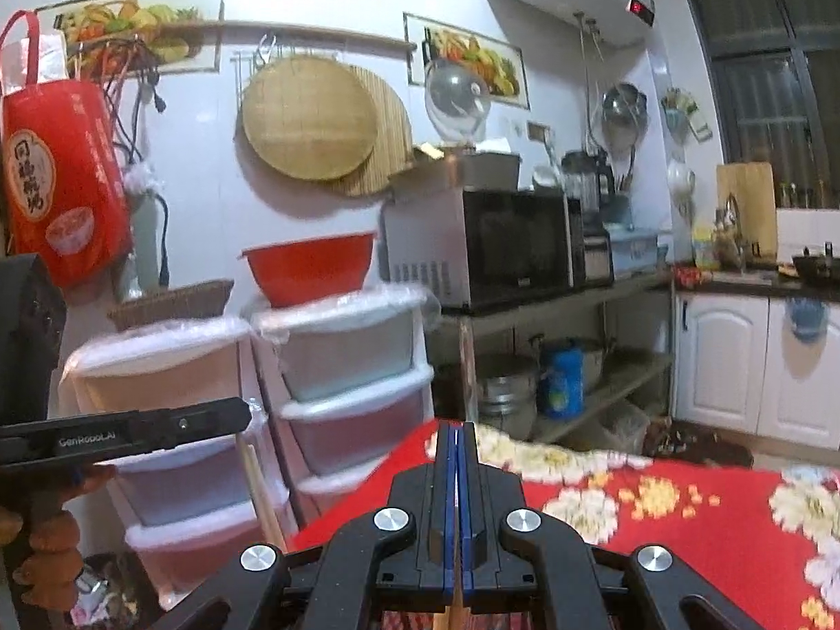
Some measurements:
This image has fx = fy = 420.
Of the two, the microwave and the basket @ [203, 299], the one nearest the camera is the basket.
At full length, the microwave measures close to 550 millimetres.
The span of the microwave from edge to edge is 272 millimetres.
